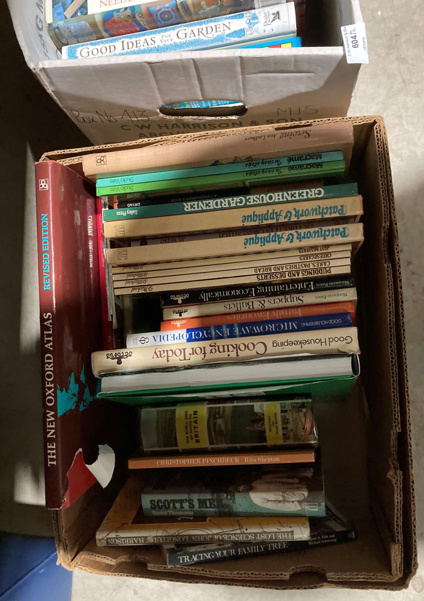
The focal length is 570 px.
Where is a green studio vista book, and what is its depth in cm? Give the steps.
Location: (237, 178)
Opposite edges: (96, 190), (343, 167)
Span in pixels = sqrt((343 - 96)^2 + (190 - 167)^2) = 248 px
Actual span ≈ 27.0 cm
Distance = focal length * actual span / span in pixels = 570 * 27.0 / 248 = 62.1 cm
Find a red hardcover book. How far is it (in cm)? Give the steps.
Location: (71, 339)
Opposite edges: (62, 166), (79, 495)
Span in pixels = sqrt((79 - 62)^2 + (495 - 166)^2) = 329 px
Actual span ≈ 38.1 cm
Distance = focal length * actual span / span in pixels = 570 * 38.1 / 329 = 66.0 cm
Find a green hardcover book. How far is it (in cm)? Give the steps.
Location: (239, 380)
Opposite edges: (98, 394), (358, 372)
Span in pixels = sqrt((358 - 98)^2 + (394 - 372)^2) = 261 px
Actual span ≈ 28.2 cm
Distance = focal length * actual span / span in pixels = 570 * 28.2 / 261 = 61.6 cm
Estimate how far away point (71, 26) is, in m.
0.65
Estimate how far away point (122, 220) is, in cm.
63.1
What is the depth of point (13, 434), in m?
0.90
